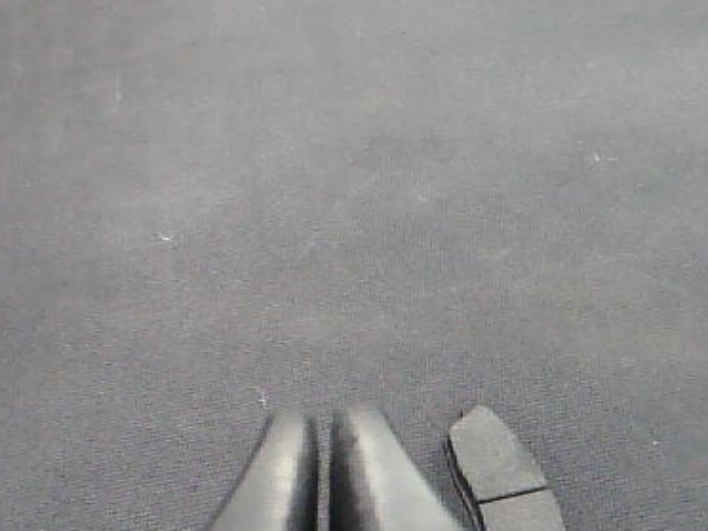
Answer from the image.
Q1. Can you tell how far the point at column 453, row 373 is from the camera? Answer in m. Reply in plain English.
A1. Relative to the camera, the point at column 453, row 373 sits at a depth of 0.467 m.

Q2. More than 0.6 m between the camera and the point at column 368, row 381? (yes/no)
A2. no

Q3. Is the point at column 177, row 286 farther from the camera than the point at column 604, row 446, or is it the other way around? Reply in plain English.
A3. Between the point at column 604, row 446 and the point at column 177, row 286, the one that lies farther from the camera is the point at column 177, row 286.

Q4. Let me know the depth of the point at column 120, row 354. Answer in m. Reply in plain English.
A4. Along the camera's viewing axis, the point at column 120, row 354 is 0.480 m out.

